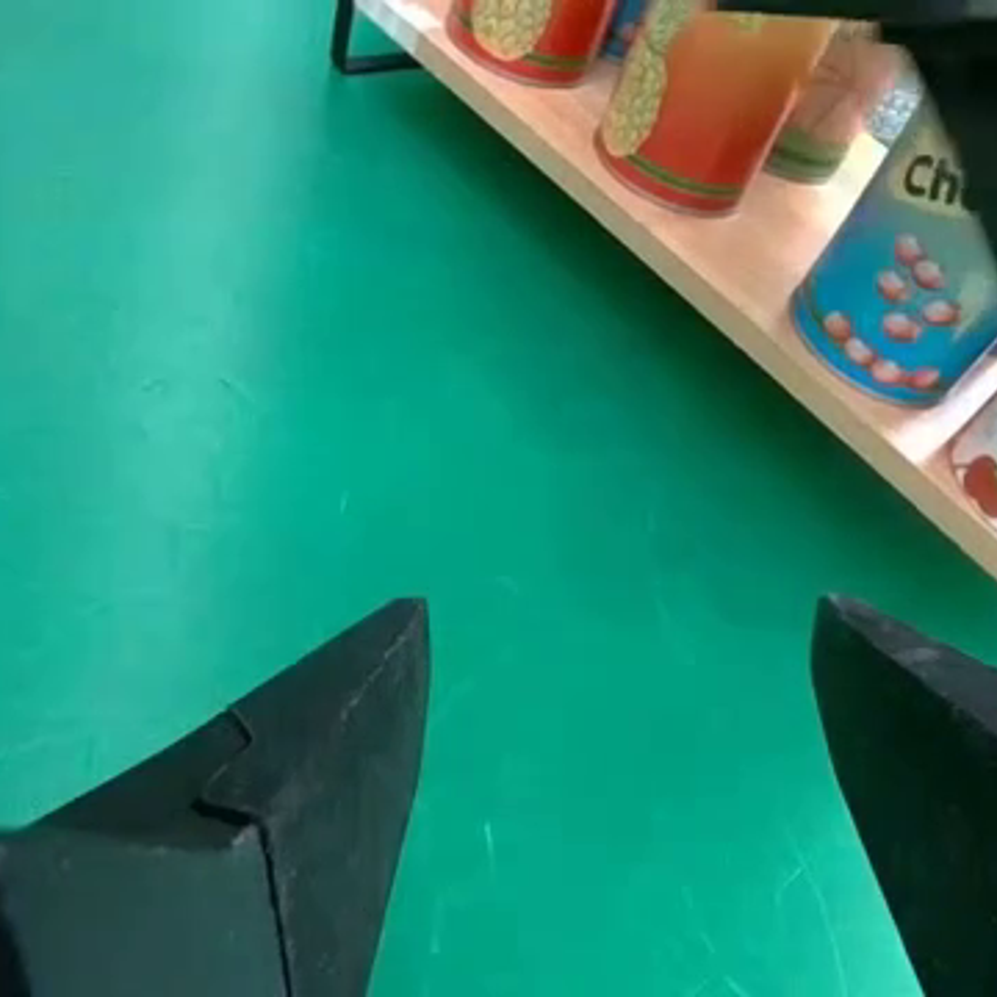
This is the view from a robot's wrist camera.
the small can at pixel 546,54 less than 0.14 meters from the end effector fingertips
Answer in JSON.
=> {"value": false}
